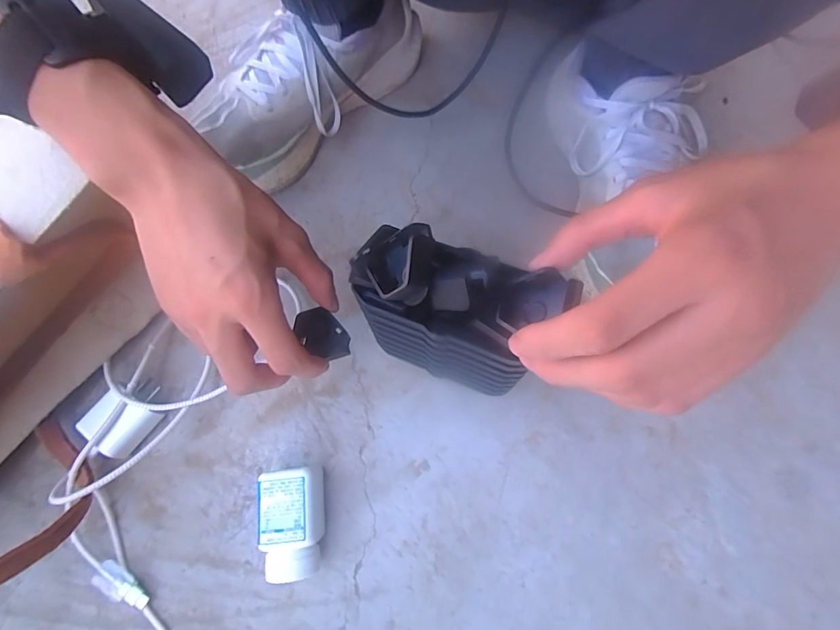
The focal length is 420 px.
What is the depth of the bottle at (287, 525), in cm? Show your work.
Edges: (291, 468), (291, 582)
Actual size ≈ 8.1 cm
Apparent size = 582 − 468 = 114 px
Depth = focal length × actual size ÷ apparent size = 420 × 8.1 ÷ 114 = 29.8 cm
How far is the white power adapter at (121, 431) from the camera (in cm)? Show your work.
Edges: (144, 407), (101, 454)
Actual size ≈ 5.0 cm
Apparent size = √((144 − 101)² + (454 − 407)²) = 64 px
Depth = focal length × actual size ÷ apparent size = 420 × 5.0 ÷ 64 = 32.8 cm
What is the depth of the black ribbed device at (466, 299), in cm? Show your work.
Edges: (371, 235), (575, 306)
Actual size ≈ 13.3 cm
Apparent size = √((575 − 371)² + (306 − 235)²) = 216 px
Depth = focal length × actual size ÷ apparent size = 420 × 13.3 ÷ 216 = 25.9 cm
